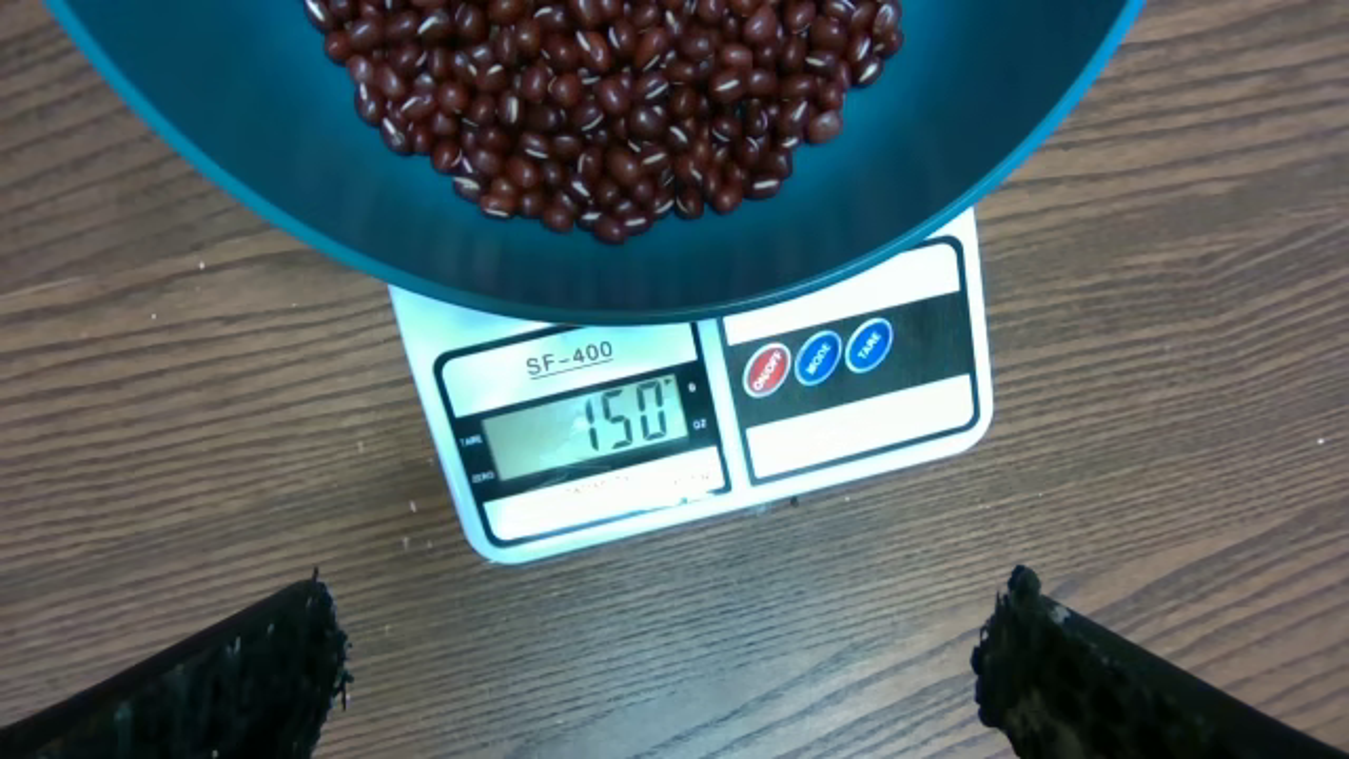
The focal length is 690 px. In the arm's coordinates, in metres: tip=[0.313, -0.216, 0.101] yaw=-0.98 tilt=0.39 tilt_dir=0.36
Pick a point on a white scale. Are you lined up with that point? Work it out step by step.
White scale: at (620, 431)
Going straight down, the gripper lands at: (643, 477)
Gap right in the image ≈ -0.006 m
Gap up in the image ≈ 0.014 m
Image right, in the arm's axes = (cos(yaw), sin(yaw)) = (cos(-0.98), sin(-0.98)) = (0.557, -0.830)
Image up, in the arm's axes = (-sin(yaw), cos(yaw)) = (0.830, 0.557)
Move = gap right × image right + gap up × image up = -0.006 × (0.557, -0.830) + 0.014 × (0.830, 0.557) = (0.008, 0.013) m
New position = tip + move = (0.313, -0.216) + (0.008, 0.013) = (0.321, -0.203) m
Length of the move = √(0.008² + 0.013²) = 0.015 m
Lined up (within 0.02 m)? 0.015 < 0.02, so yes
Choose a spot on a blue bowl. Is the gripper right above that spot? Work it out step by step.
Blue bowl: at (218, 64)
Going straight down, the gripper lands at: (643, 477)
Gap right in the image ≈ -0.072 m
Gap up in the image ≈ 0.083 m
Image right, in the arm's axes = (cos(yaw), sin(yaw)) = (cos(-0.98), sin(-0.98)) = (0.557, -0.830)
Image up, in the arm's axes = (-sin(yaw), cos(yaw)) = (0.830, 0.557)
Move = gap right × image right + gap up × image up = -0.072 × (0.557, -0.830) + 0.083 × (0.830, 0.557) = (0.029, 0.106) m
New position = tip + move = (0.313, -0.216) + (0.029, 0.106) = (0.342, -0.110) m
Length of the move = √(0.029² + 0.106²) = 0.110 m
Lined up (within 0.02 m)? 0.110 ≥ 0.02, so no
